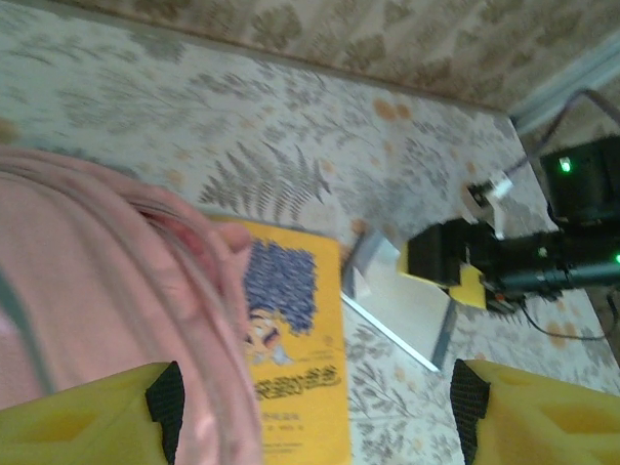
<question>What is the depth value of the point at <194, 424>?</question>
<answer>Around 214 millimetres.</answer>
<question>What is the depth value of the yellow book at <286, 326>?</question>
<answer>Around 358 millimetres.</answer>
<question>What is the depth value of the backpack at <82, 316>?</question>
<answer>Around 198 millimetres.</answer>
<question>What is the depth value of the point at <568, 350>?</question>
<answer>Around 573 millimetres.</answer>
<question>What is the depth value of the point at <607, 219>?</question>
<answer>Around 320 millimetres.</answer>
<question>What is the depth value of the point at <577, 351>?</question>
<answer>Around 583 millimetres.</answer>
